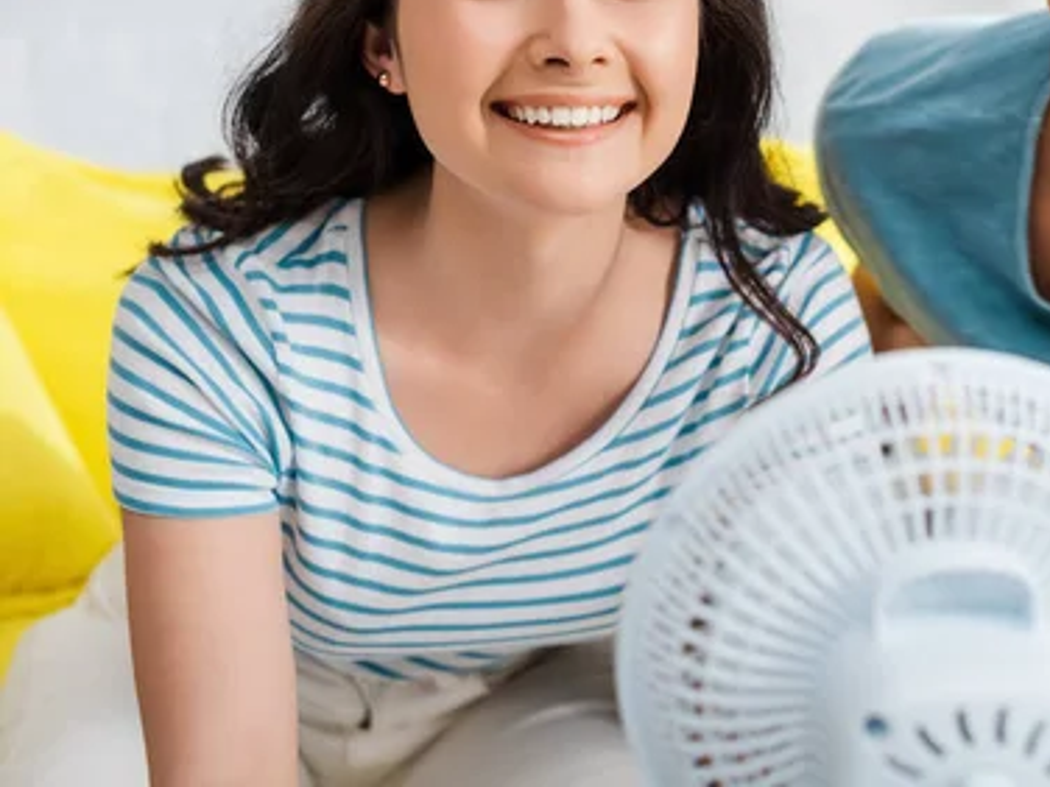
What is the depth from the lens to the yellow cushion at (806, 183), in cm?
244.3
